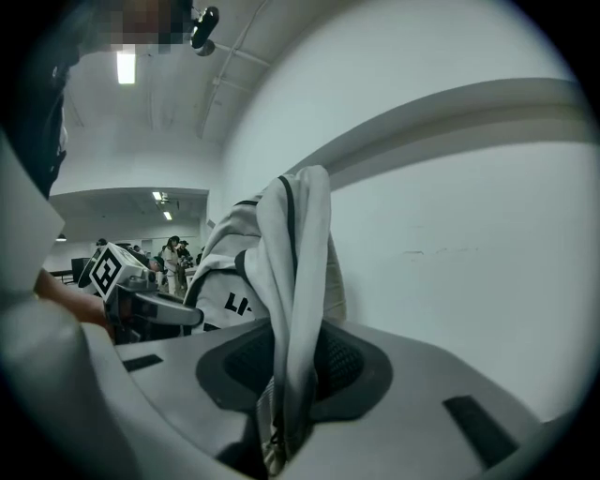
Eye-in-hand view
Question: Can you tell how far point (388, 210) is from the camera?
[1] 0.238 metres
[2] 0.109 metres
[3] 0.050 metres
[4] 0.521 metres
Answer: 4

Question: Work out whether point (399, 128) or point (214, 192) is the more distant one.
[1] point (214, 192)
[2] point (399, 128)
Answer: 1

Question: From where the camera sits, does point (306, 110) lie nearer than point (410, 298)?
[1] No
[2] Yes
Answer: 1

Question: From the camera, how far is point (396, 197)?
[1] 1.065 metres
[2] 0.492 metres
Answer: 2

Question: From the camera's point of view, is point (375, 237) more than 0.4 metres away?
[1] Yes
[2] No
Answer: 1

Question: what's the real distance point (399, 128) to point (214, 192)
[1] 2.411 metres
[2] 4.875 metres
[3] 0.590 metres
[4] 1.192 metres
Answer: 1

